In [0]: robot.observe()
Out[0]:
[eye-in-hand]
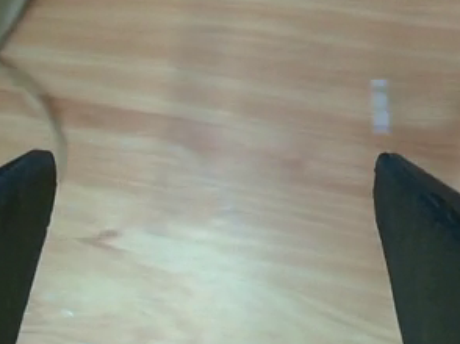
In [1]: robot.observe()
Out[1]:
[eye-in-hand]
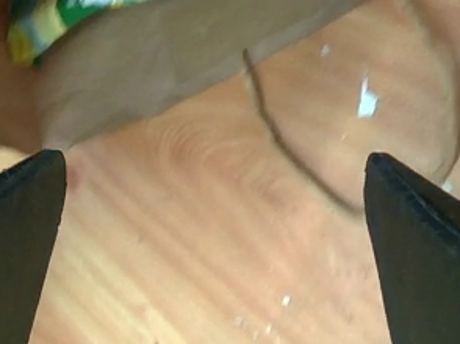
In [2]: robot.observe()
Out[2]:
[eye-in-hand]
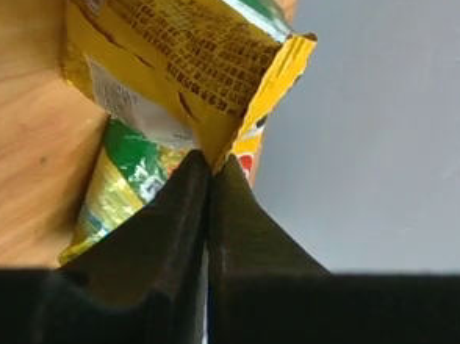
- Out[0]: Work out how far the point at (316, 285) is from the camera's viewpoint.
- 294 mm.
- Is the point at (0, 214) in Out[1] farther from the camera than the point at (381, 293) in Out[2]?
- Yes.
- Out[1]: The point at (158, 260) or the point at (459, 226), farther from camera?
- The point at (158, 260).
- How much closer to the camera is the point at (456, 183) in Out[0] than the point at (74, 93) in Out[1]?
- 50 mm.
